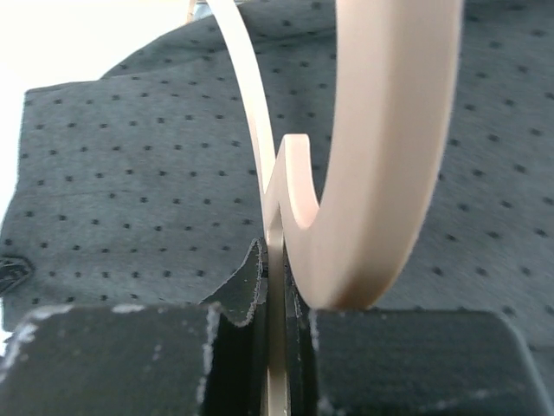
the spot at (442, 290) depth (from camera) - 19.4 cm
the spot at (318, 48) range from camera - 21.9 cm
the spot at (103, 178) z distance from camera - 23.0 cm
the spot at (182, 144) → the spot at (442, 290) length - 18.6 cm
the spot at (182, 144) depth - 22.4 cm
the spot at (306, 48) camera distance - 22.1 cm
